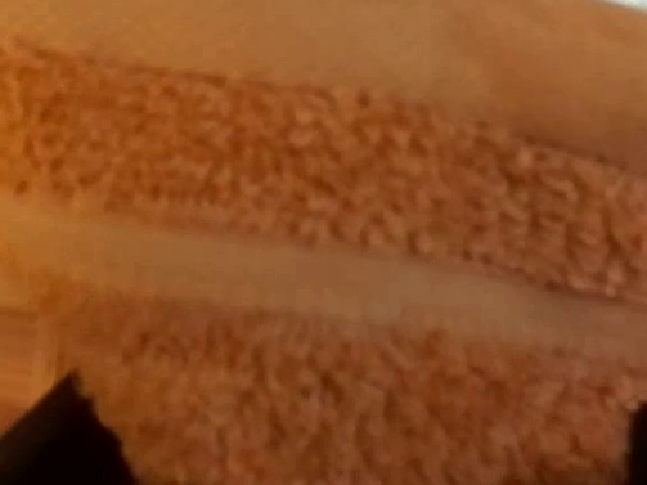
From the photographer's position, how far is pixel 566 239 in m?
0.121

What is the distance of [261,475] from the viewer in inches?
4.64

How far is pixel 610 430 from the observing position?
123 millimetres

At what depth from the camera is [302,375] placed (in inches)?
4.72

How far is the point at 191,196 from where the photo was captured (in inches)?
4.69

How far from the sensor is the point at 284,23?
120mm

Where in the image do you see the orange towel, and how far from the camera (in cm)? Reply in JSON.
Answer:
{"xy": [291, 153], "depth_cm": 11.9}

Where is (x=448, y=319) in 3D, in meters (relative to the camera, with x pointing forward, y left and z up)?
(0.123, -0.016, -0.010)

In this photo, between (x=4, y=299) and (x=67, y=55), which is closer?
(x=67, y=55)

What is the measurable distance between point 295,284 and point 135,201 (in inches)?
0.91

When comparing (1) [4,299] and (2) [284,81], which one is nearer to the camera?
(2) [284,81]

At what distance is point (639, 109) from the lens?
4.80 inches

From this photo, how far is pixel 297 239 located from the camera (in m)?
0.120

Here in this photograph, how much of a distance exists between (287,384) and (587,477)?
0.039 meters

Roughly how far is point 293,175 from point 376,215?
1.2cm

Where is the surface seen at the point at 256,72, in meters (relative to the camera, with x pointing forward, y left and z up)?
(0.120, 0.009, 0.022)

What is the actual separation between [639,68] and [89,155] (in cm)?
7.0
